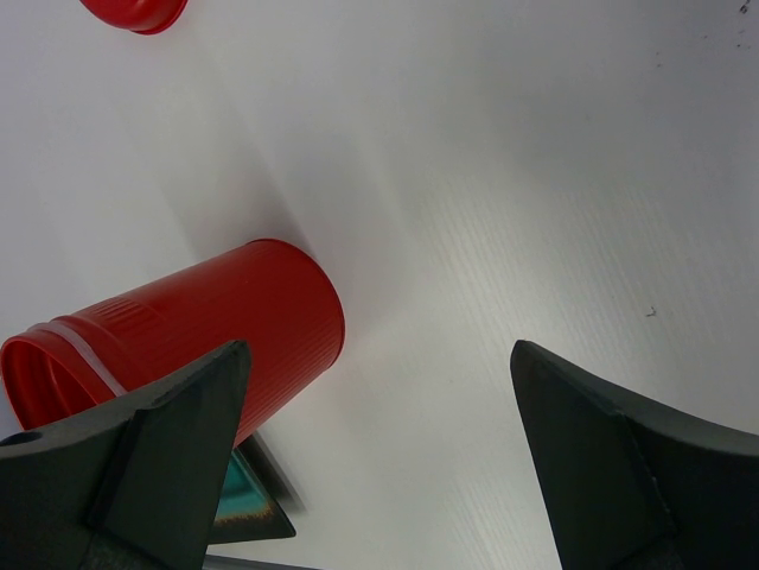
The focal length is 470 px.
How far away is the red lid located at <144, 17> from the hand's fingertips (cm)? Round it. Roughly 26 cm.
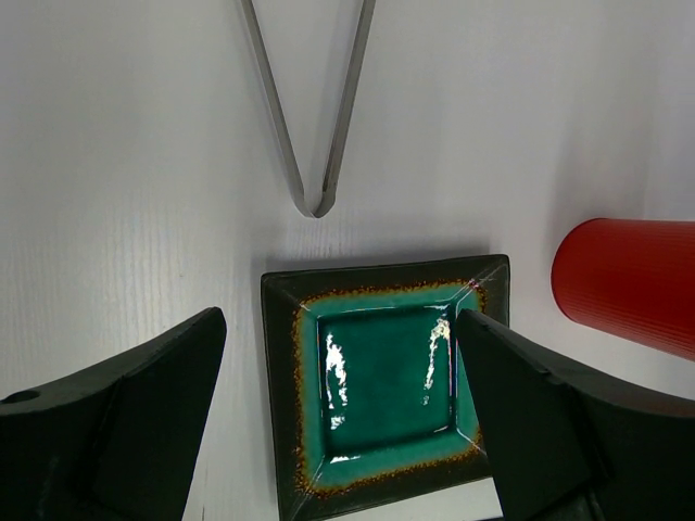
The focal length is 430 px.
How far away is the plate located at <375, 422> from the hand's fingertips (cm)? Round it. Roughly 24 cm.
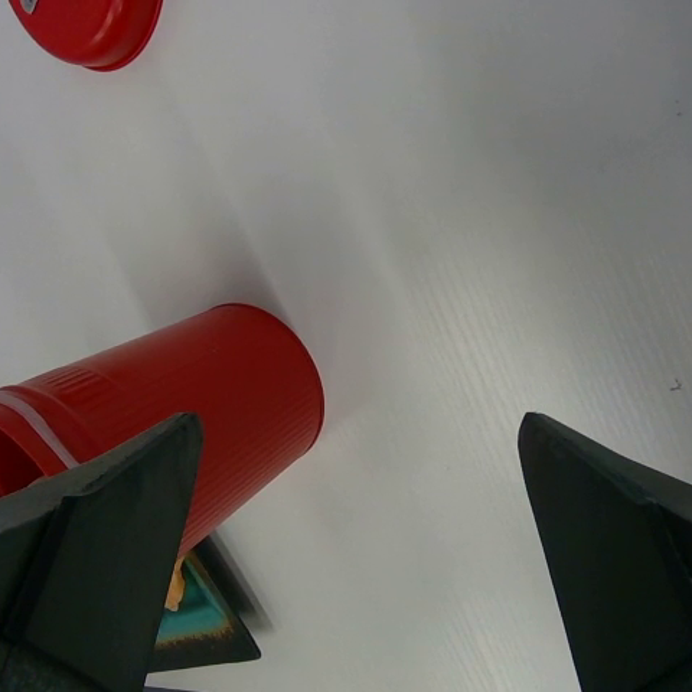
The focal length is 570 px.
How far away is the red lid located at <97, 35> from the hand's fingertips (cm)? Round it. Roughly 26 cm.
